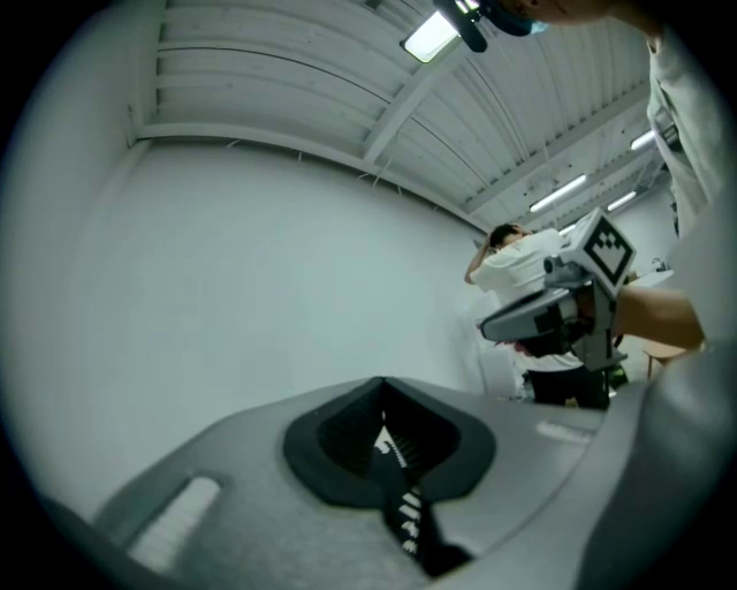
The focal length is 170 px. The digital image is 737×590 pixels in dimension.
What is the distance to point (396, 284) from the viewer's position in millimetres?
1282

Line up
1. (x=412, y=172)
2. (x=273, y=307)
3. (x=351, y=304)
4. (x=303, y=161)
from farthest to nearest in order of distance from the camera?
(x=412, y=172), (x=303, y=161), (x=351, y=304), (x=273, y=307)

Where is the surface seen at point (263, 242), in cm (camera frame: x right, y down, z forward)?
(-61.8, -28.6, 86.4)

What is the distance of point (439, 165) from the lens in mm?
1976

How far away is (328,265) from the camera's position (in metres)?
1.038

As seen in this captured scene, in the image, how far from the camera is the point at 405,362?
1072 mm

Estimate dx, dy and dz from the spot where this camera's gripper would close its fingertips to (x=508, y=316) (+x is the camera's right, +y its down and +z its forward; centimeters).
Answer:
(13.2, -3.0, 4.3)

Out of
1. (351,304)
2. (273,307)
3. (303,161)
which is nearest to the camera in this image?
(273,307)

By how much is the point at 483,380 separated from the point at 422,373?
91.2cm

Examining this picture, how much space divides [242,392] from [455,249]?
2384 mm

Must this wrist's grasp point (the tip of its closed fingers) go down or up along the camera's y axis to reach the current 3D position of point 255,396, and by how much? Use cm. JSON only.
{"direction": "down", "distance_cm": 39.5}

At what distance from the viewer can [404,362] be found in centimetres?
106.6

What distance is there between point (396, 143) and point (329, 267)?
1.737m

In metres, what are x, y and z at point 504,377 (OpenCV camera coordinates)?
(1.338, 0.856, 1.421)

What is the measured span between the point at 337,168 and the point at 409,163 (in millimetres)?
1003

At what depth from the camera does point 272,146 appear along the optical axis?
3.776 feet

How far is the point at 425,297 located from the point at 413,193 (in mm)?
1517

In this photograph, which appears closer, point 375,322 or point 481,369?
point 375,322

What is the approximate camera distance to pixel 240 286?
72.8 centimetres

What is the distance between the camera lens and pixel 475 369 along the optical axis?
4.773ft

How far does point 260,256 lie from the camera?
2.738ft

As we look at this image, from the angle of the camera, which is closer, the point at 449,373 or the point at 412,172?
the point at 449,373

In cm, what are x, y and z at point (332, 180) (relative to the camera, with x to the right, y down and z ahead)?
(-36.1, -99.7, 135.7)

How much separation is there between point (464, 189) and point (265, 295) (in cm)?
318.6

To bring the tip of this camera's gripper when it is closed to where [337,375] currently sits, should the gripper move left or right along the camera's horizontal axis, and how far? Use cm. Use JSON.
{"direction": "left", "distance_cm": 18.7}

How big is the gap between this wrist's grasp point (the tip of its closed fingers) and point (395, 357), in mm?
1008

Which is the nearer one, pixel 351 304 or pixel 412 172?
pixel 351 304
